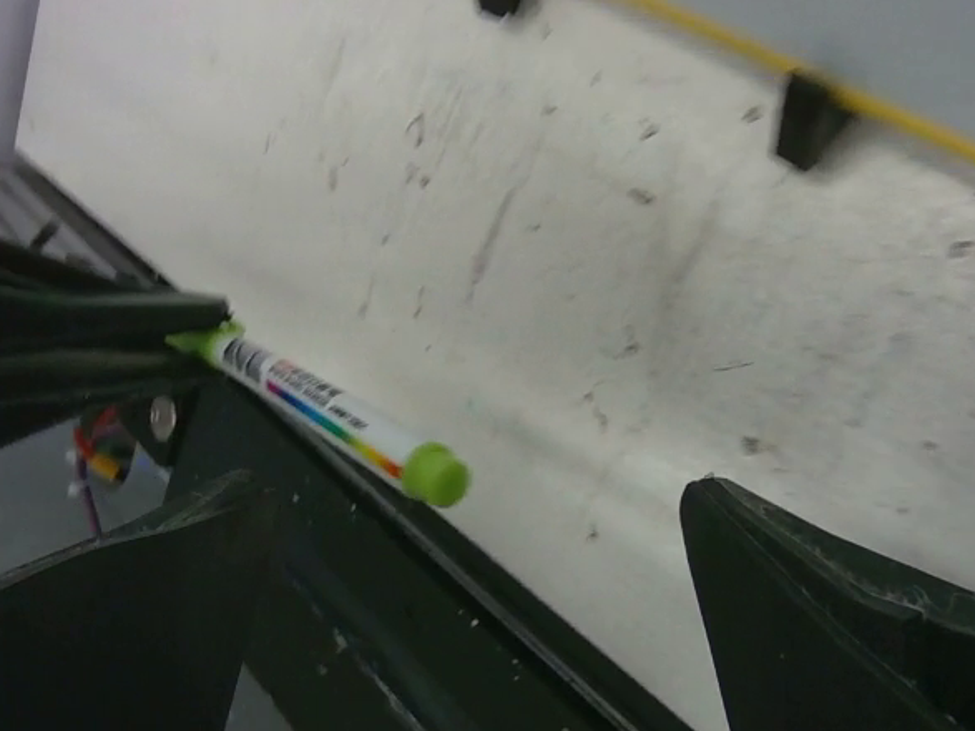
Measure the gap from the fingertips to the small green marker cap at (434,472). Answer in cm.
Distance is 2.8 cm.

